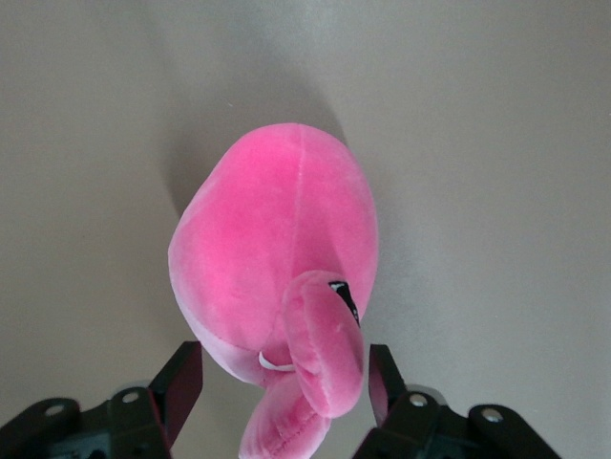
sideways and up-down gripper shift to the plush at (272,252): 0.7 cm left, 5.1 cm up
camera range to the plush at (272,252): 18.3 cm
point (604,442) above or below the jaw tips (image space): below
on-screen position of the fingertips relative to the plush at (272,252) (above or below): below
